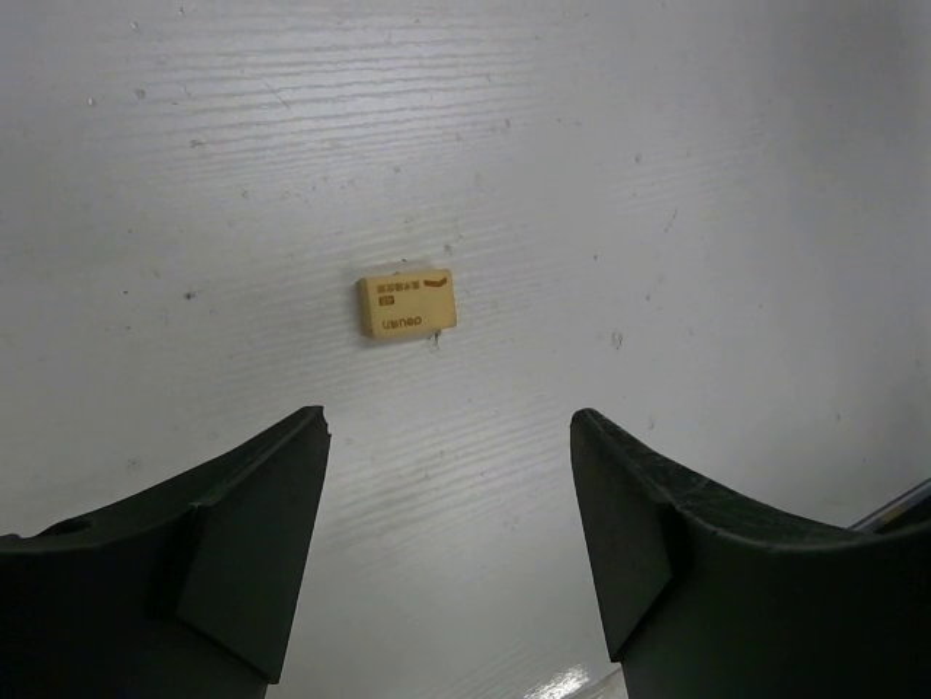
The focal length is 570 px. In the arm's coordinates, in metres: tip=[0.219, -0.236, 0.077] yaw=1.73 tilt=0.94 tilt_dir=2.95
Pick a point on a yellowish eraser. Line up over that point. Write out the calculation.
Yellowish eraser: pixel (408, 306)
Where the gripper would land: (373, 395)
Offset right in the image ~ 0.009 m
Offset up in the image ~ 0.033 m
Image right, in the arm's axes = (cos(yaw), sin(yaw)) = (cos(1.73), sin(1.73)) = (-0.159, 0.987)
Image up, in the arm's axes = (-sin(yaw), cos(yaw)) = (-0.987, -0.159)
Move = offset right * image right + offset up * image up = 0.009 * (-0.159, 0.987) + 0.033 * (-0.987, -0.159) = (-0.034, 0.004) m
New position = tip + move = (0.219, -0.236) + (-0.034, 0.004) = (0.185, -0.232) m
Distance to move = sqrt((-0.034)**2 + 0.004**2) = 0.034 m
Lined up to begin with (within 0.02 m)? 0.034 >= 0.02, so no
